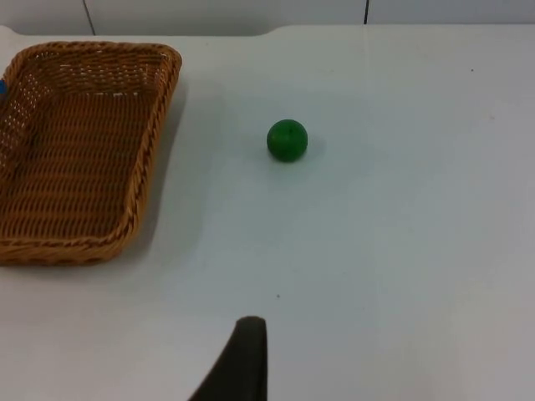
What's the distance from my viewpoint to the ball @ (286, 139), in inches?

About 20.9 inches.

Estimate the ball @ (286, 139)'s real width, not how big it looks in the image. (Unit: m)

About 0.042 metres.

